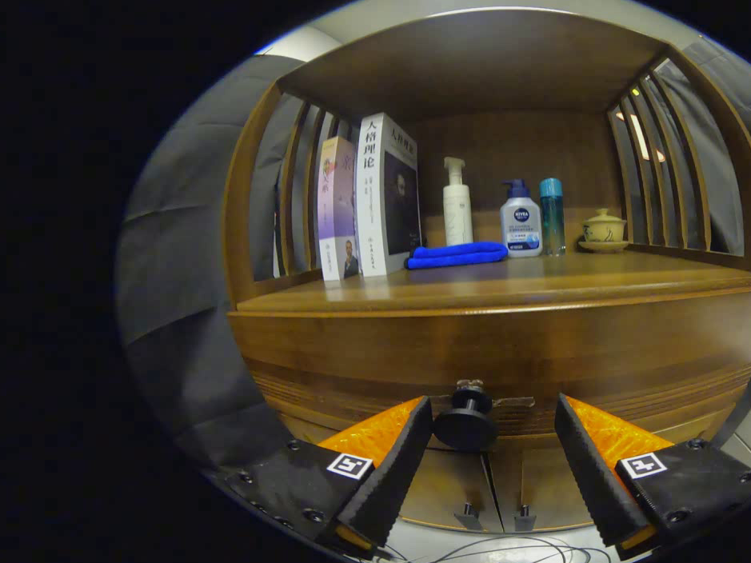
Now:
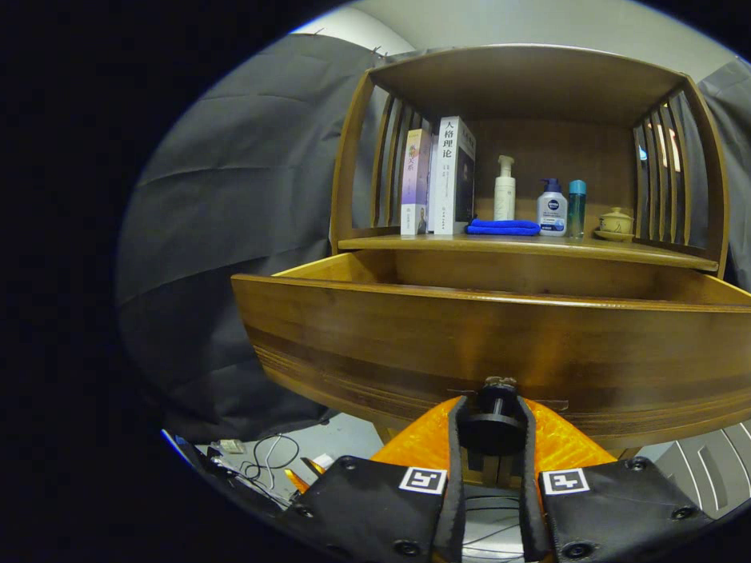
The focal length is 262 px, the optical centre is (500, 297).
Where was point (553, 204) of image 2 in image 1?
[522, 214]
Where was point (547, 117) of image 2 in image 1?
[501, 108]
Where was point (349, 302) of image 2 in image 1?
moved
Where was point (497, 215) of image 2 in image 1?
[450, 237]
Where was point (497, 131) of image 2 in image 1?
[443, 132]
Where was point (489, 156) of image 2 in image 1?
[433, 161]
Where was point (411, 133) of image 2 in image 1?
[326, 144]
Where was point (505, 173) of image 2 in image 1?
[455, 181]
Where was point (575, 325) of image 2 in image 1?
moved
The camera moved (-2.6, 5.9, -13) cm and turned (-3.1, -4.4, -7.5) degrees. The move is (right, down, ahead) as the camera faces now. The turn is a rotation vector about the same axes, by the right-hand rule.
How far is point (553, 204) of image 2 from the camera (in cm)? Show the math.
Match in image 1: (522, 214)
Lens distortion: too large to triangulate
Estimated depth ~ 48.5 cm
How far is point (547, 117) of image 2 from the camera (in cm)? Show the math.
Match in image 1: (501, 108)
Lens distortion: too large to triangulate
Estimated depth ~ 51.7 cm
